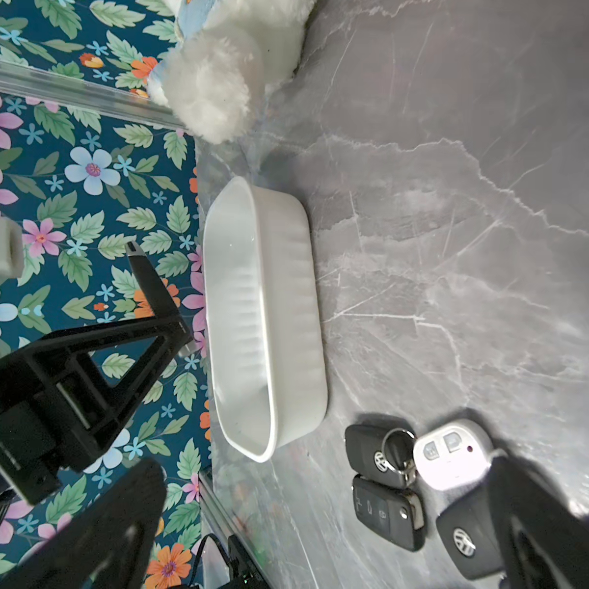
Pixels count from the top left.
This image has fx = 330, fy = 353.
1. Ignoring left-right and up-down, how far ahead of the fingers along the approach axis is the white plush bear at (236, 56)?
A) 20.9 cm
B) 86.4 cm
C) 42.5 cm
A
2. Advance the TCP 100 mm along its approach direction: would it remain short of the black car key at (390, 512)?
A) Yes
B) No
B
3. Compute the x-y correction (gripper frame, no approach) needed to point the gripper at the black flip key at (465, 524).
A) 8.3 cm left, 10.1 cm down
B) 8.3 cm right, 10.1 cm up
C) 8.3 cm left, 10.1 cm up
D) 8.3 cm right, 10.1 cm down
D
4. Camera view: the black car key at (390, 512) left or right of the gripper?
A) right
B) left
A
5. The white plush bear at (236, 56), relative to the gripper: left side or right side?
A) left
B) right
A
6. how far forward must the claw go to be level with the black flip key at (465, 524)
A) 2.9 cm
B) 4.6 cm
B
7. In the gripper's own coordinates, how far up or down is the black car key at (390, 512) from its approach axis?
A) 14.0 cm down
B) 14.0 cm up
A
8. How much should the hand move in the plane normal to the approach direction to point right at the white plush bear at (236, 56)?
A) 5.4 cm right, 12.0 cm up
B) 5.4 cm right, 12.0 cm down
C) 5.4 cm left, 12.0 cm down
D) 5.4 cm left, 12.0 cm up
D
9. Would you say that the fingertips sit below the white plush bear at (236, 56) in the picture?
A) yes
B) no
A
